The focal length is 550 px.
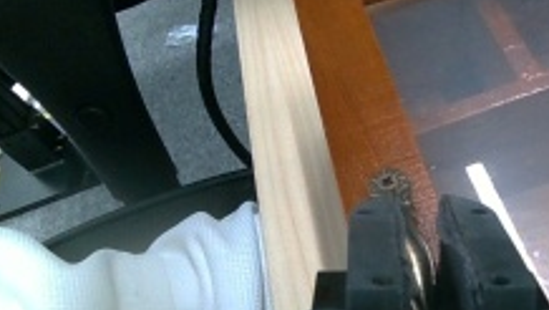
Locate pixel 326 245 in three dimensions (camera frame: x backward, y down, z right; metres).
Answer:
(-0.218, 0.037, 0.021)

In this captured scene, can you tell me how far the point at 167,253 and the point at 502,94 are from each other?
0.23m

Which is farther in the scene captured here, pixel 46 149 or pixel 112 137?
pixel 46 149

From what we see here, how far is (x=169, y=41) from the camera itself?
1.66 meters

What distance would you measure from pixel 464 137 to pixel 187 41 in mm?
1503

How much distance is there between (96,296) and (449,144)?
0.709ft

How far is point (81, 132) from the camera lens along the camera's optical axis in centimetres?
47.0

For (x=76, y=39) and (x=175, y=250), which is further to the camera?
(x=76, y=39)

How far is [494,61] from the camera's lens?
198 millimetres

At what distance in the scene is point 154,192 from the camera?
0.52 m

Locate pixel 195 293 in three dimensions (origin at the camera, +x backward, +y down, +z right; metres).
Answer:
(-0.308, 0.077, -0.043)

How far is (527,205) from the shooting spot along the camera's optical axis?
0.17 meters

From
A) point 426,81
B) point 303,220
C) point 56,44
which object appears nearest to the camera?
point 426,81

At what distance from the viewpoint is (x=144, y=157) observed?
496 mm

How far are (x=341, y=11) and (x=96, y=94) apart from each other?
0.28 metres

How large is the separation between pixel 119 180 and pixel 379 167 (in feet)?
1.25

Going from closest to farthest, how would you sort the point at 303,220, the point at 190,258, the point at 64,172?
the point at 303,220 < the point at 190,258 < the point at 64,172

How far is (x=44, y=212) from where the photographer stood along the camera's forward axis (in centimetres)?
136.4

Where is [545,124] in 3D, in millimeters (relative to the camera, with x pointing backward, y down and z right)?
(-179, -11, 94)

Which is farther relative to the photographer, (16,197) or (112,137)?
(16,197)

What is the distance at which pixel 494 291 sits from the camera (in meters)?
0.08

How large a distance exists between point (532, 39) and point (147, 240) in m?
0.33

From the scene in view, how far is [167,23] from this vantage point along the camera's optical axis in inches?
67.85
